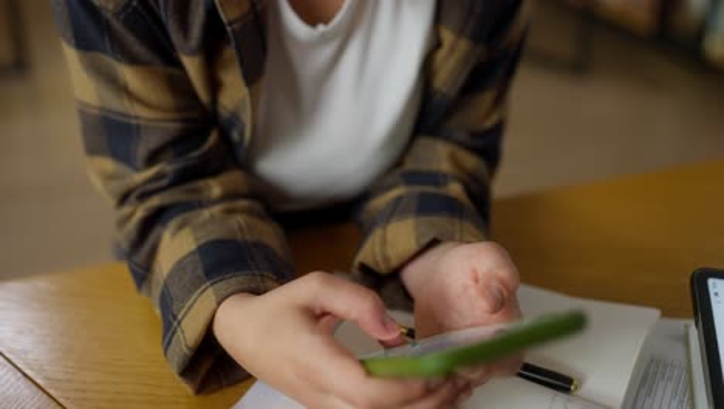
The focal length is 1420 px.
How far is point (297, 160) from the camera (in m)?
1.282
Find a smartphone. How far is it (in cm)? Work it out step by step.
Pixel: (471, 346)
Opposite edges: (367, 371), (585, 321)
Size in the image = sqrt((585 - 367)**2 + (371 - 321)**2) = 224 px
Actual size ~ 13.5 cm
Depth = focal length * actual size / size in the image = 1420 * 13.5 / 224 = 85.6 cm
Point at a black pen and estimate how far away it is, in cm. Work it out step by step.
Pixel: (529, 372)
Opposite edges: (399, 329), (577, 388)
Size in the image = sqrt((577 - 399)**2 + (388 - 329)**2) = 188 px
Actual size ~ 14.4 cm
Depth = focal length * actual size / size in the image = 1420 * 14.4 / 188 = 108.8 cm
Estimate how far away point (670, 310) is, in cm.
121.0
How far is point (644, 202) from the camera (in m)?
1.381
